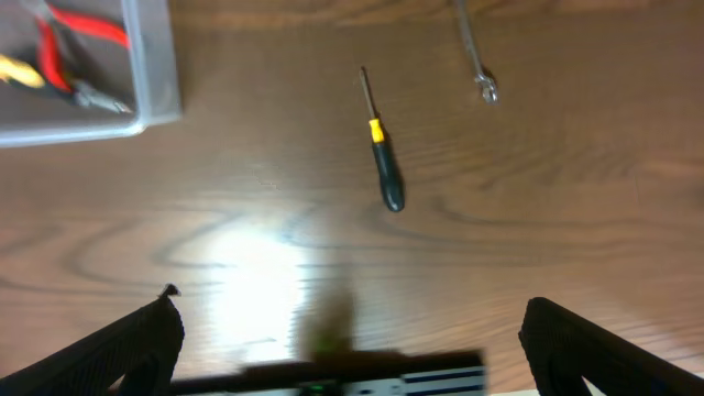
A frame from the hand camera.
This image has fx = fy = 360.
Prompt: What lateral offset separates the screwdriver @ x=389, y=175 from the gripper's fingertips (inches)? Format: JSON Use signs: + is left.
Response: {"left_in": -1.6}

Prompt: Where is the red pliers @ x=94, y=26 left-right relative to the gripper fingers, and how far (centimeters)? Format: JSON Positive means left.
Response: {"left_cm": 24.4}

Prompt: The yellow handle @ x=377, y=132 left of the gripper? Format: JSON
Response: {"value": false}

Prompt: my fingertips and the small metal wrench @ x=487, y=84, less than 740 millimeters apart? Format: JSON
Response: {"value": true}

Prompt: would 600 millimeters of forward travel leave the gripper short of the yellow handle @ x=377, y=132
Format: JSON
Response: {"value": false}

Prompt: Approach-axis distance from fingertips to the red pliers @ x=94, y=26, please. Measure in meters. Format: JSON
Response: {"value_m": 0.298}

